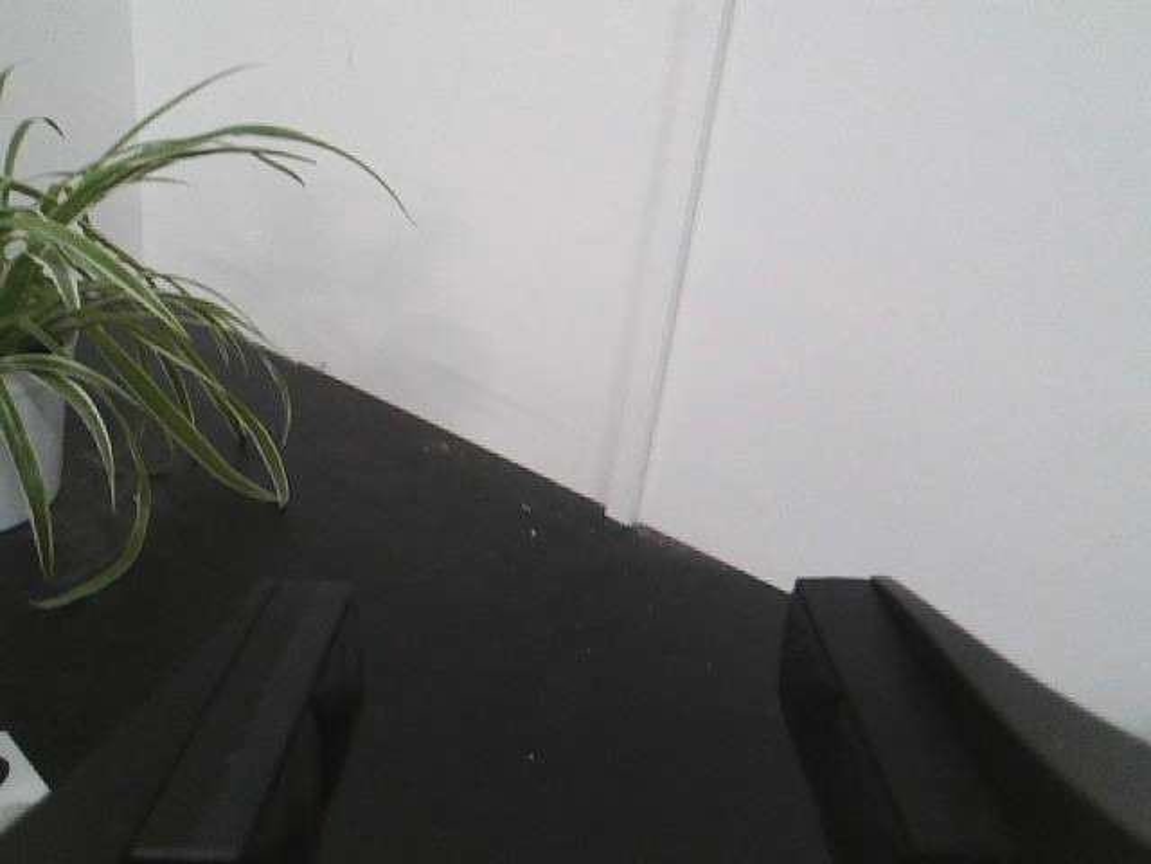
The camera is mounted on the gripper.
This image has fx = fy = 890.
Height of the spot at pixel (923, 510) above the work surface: 11.0 centimeters
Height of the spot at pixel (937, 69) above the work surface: 39.8 centimeters
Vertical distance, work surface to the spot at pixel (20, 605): 0.0 centimeters
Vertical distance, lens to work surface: 39.6 centimeters
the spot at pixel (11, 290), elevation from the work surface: 18.2 centimeters
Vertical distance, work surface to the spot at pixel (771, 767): 0.0 centimeters
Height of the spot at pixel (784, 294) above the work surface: 23.2 centimeters
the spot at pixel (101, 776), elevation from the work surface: 33.1 centimeters
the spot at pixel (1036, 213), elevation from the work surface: 32.6 centimeters
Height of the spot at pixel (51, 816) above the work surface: 33.2 centimeters
